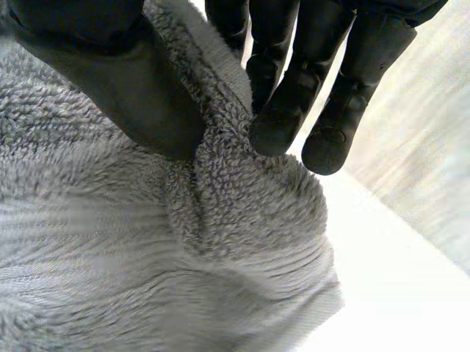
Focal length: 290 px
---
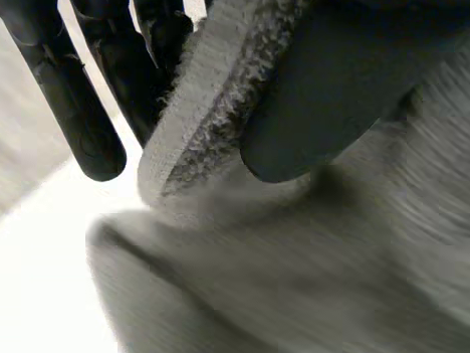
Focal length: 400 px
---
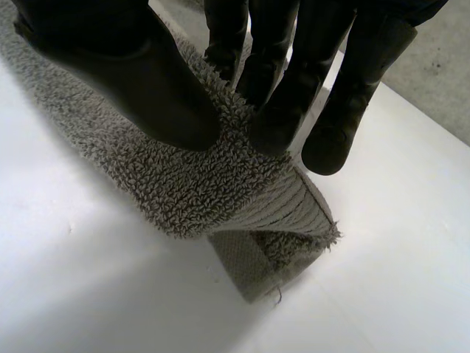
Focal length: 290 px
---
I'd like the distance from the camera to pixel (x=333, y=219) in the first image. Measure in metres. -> 0.441
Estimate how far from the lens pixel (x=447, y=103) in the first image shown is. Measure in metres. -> 0.482
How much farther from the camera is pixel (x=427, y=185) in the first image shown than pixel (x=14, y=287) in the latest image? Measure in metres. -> 0.275
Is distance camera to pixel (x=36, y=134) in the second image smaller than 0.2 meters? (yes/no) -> No.
